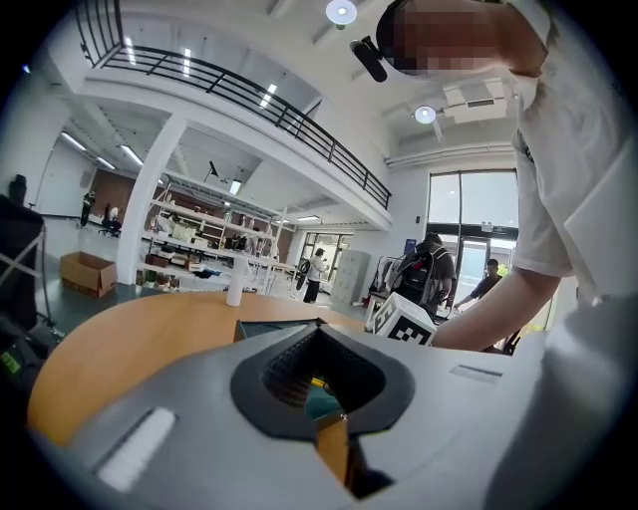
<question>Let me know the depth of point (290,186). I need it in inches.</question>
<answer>136.9</answer>
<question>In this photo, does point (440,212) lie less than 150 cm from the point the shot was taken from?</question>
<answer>no</answer>
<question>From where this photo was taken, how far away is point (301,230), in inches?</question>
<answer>241.0</answer>
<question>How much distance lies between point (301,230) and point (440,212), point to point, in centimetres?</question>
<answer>488.5</answer>
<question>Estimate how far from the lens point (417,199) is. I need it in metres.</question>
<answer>3.819</answer>
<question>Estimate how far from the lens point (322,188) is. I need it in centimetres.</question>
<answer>277.2</answer>
